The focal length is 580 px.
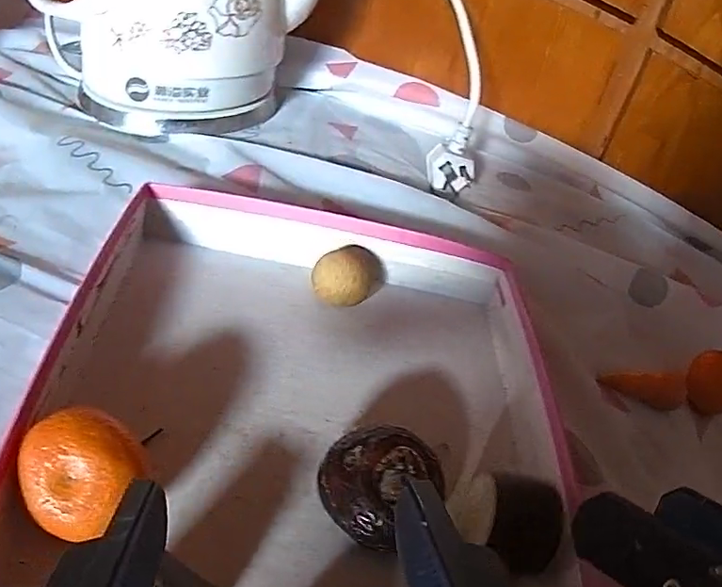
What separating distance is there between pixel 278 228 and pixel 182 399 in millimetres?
102

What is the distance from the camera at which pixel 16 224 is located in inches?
10.12

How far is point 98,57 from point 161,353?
0.242m

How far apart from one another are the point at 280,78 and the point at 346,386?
0.324 metres

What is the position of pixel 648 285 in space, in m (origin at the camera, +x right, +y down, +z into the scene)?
(0.202, -0.009, 0.370)

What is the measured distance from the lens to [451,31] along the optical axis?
46.2 cm

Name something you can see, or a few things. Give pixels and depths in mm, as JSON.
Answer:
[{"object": "pink-edged tray", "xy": [94, 294], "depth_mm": 210}, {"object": "tan round fruit", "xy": [347, 276], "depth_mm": 257}, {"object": "mandarin", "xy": [76, 473], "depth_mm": 138}]

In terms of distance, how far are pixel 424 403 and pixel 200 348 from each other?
0.096m

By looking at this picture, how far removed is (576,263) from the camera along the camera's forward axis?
36.7cm

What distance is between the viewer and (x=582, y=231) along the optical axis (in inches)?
16.54

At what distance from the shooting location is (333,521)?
18.6 cm

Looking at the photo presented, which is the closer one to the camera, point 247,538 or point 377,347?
point 247,538

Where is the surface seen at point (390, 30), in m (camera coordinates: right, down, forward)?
(0.031, -0.230, 0.471)

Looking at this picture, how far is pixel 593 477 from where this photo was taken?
0.772 feet

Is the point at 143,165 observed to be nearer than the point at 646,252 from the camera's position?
Yes

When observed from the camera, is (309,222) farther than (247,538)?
Yes

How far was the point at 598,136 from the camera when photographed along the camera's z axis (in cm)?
48.9

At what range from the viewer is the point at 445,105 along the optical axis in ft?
1.522
